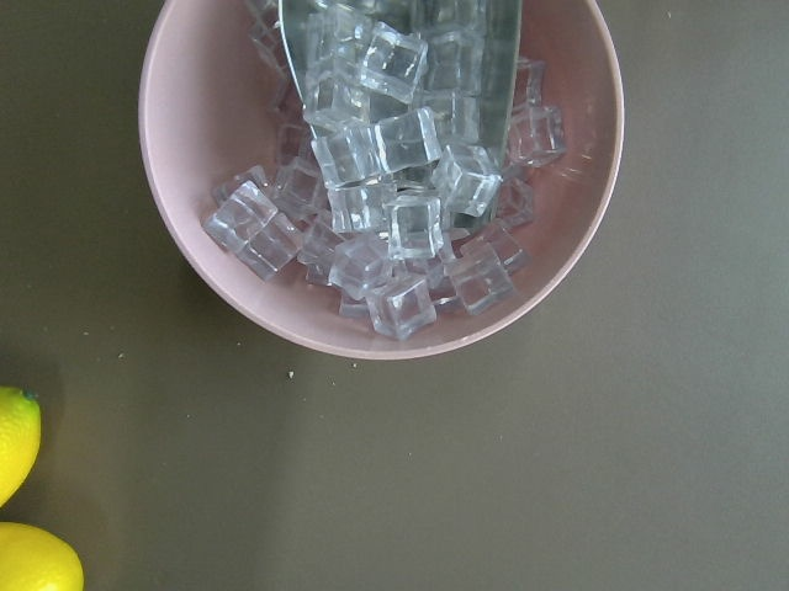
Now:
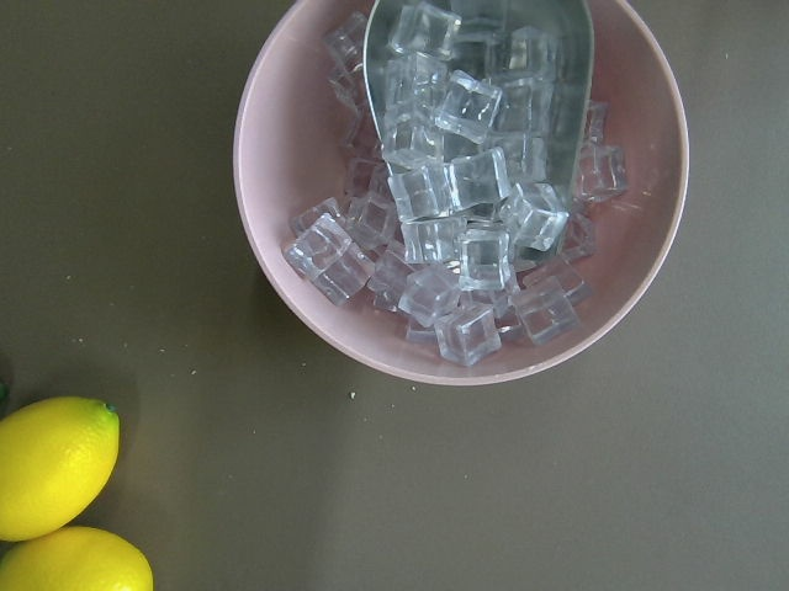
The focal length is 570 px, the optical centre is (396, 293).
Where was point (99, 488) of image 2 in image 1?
[19, 480]
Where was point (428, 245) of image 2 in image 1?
[355, 212]
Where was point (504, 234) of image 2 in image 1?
[435, 199]
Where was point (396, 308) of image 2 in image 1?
[330, 282]
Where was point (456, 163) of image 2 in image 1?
[383, 124]
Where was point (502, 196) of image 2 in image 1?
[430, 158]
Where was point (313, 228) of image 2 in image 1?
[233, 197]
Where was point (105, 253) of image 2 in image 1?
[18, 230]
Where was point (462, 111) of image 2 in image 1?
[384, 66]
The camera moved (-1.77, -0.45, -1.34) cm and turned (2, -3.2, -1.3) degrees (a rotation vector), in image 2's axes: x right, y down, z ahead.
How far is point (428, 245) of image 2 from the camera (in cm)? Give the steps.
Same point in image 1: (355, 212)
Lens distortion: small
Without the rotation = (355, 212) rotated by (-2, 3.2, 1.3) degrees = (389, 232)
Disparity in x = 389 − 428 = -39 px
Pixels from centre = 389 − 396 = -7 px
Depth = (focal length × move right − pixels from centre × move ahead) / disparity = (570 × (-1.77) − (-7) × (-1.34)) / (-39) = (-1008.9 − 9.38) / (-39) = -1018.28 / (-39) = 26.1 cm
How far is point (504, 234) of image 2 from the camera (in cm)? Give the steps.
Same point in image 1: (435, 199)
Lens distortion: small
Without the rotation = (435, 199) rotated by (-2, 3.2, 1.3) degrees = (469, 220)
Disparity in x = 469 − 504 = -35 px
Pixels from centre = 469 − 396 = 73 px
Depth = (focal length × move right − pixels from centre × move ahead) / disparity = (570 × (-1.77) − 73 × (-1.34)) / (-35) = (-1008.9 − (-97.82)) / (-35) = -911.08 / (-35) = 26.0 cm
